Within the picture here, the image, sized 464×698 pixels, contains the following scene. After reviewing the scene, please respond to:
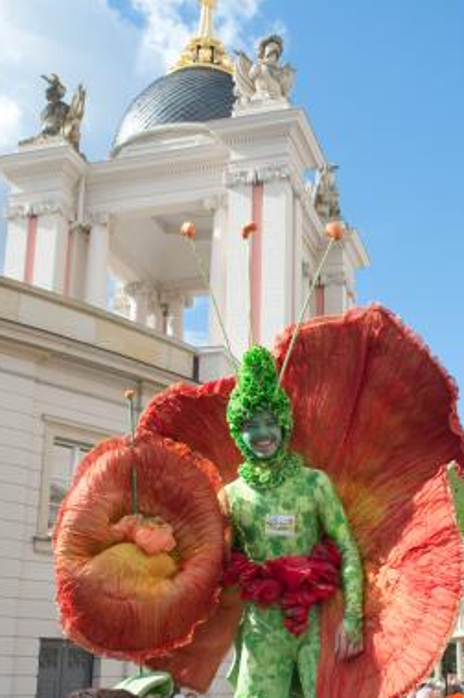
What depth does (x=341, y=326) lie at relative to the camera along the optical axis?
362cm

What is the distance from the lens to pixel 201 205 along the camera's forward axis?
2444 centimetres

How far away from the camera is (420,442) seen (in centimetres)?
353

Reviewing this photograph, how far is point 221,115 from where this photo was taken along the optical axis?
26831mm

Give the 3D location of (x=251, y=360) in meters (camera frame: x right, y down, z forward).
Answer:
(0.07, 0.04, 3.34)

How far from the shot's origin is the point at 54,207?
2512 centimetres

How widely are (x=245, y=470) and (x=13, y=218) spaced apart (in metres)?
23.4

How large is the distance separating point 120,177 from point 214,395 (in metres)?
22.2

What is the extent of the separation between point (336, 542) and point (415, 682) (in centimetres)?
65

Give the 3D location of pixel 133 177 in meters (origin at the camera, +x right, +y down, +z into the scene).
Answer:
(-2.61, -4.55, 25.29)

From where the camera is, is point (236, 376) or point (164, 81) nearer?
point (236, 376)

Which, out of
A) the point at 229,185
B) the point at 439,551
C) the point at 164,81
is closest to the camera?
the point at 439,551

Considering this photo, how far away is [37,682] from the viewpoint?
1423cm

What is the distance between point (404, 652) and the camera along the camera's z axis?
2977 mm

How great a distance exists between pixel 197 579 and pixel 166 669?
18.0 inches

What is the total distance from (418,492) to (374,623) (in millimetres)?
542

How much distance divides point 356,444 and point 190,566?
874 millimetres

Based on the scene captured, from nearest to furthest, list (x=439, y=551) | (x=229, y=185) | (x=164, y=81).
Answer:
1. (x=439, y=551)
2. (x=229, y=185)
3. (x=164, y=81)

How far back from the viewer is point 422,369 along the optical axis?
11.5 ft

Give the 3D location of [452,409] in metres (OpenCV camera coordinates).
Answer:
(0.87, 0.24, 3.45)

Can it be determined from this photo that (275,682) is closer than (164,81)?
Yes

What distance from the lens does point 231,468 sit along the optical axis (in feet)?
12.5

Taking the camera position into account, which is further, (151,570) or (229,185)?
(229,185)
